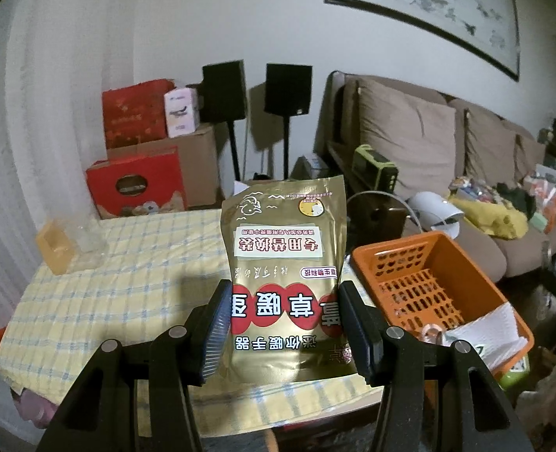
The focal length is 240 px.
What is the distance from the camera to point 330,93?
1.00 meters

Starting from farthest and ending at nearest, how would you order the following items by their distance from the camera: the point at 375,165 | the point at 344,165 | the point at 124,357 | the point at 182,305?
the point at 344,165 > the point at 375,165 > the point at 182,305 > the point at 124,357

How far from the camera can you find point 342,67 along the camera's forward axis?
943 millimetres

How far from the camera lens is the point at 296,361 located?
98mm

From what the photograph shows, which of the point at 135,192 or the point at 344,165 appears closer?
the point at 135,192

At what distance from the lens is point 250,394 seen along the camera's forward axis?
0.18 m

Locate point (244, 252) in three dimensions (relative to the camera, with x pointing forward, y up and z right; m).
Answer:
(0.126, -0.014, -0.018)

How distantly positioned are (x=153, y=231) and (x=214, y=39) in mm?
936

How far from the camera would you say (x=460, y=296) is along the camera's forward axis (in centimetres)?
36.6

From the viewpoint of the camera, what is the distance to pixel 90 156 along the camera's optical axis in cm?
58.6

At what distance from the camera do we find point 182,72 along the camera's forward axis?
0.88m

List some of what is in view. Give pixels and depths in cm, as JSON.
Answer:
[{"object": "checked tablecloth", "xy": [112, 285], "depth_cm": 29.4}, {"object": "gold pouch", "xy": [284, 265], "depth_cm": 12.2}]

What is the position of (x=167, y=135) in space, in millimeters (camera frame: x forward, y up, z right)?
(711, 301, -373)

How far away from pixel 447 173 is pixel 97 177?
1.36m

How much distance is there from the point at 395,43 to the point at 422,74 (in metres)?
0.23

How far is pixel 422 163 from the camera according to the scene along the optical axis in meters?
0.85

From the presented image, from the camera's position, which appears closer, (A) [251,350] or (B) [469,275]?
(A) [251,350]

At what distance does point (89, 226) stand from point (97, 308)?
0.15m
